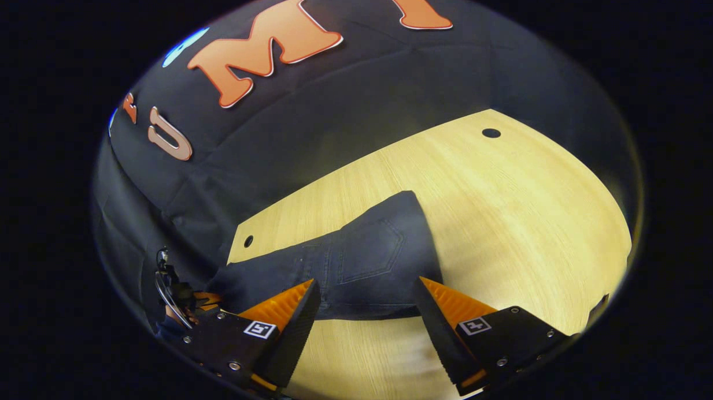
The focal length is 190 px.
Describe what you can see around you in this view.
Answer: I see a light wood-grain table with a dark folded garment, which looks like a pair of jeans, lying on it. Two black and orange gripper fingers with square black-and-white markers reach in from the bottom. Behind the table is a black cloth backdrop with large orange letters on it.
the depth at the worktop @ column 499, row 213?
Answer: Approx. 0.240 m
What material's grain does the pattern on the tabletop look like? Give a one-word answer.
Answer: Wood
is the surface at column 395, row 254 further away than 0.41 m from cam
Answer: No
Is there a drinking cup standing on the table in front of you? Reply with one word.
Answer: No
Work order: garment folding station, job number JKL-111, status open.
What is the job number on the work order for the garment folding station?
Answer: Job number JKL-111
